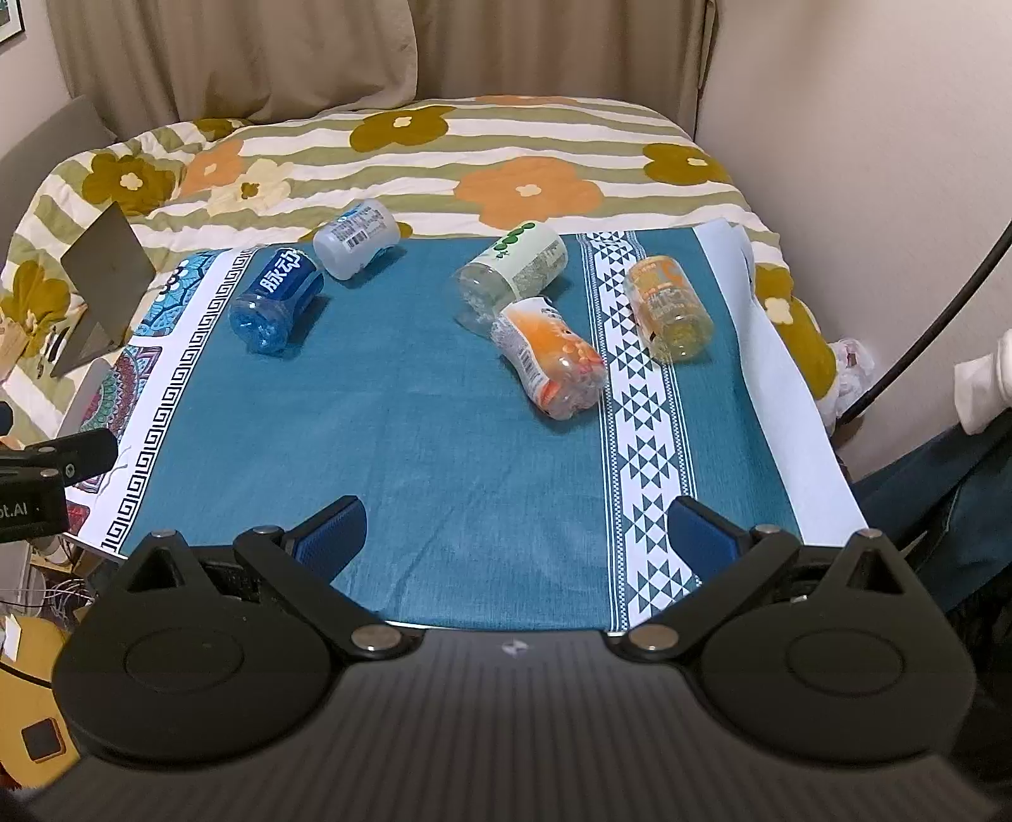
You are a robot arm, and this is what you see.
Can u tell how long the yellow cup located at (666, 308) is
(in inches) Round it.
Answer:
4 in
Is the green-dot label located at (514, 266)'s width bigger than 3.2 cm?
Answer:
Yes
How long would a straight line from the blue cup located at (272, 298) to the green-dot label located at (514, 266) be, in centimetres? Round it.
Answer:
21 cm
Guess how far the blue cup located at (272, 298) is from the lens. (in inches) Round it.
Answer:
15 in
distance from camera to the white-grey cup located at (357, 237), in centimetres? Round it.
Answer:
43 cm
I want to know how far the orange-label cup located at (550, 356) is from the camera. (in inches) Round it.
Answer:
13 in
